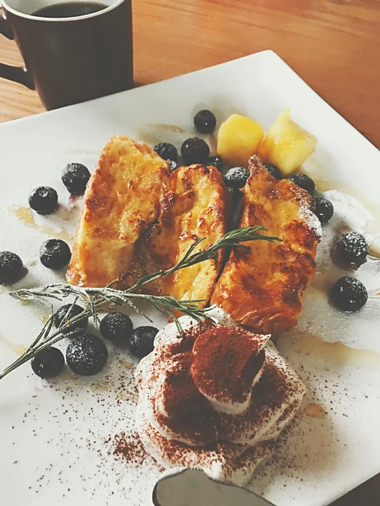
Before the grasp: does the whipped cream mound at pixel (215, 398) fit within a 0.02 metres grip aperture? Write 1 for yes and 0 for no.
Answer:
0
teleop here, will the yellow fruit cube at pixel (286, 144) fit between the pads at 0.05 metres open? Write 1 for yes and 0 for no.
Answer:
1
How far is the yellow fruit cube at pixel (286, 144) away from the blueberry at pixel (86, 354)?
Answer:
0.129 metres.
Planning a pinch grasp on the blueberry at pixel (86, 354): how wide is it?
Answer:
0.015 metres.
